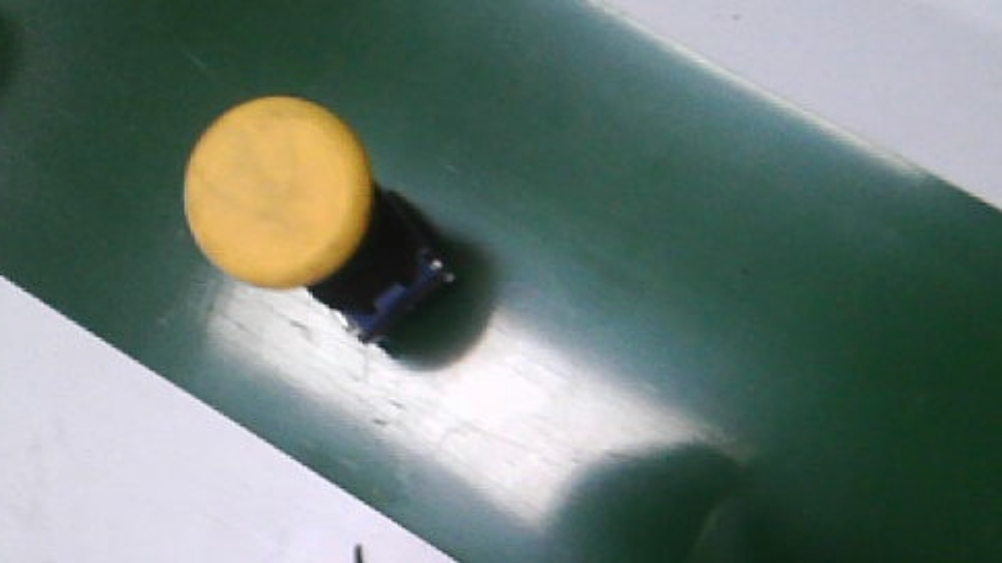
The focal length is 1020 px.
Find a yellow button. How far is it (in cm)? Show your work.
Pixel: (278, 181)
Endpoints: (185, 192), (373, 192)
Span in the image = 373 − 185 = 188 px
Physical span ≈ 3.4 cm
Distance = focal length × physical span / span in the image = 1020 × 3.4 / 188 = 18.4 cm
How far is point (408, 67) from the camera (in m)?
0.28
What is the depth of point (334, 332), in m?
0.28
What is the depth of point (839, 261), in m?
0.26
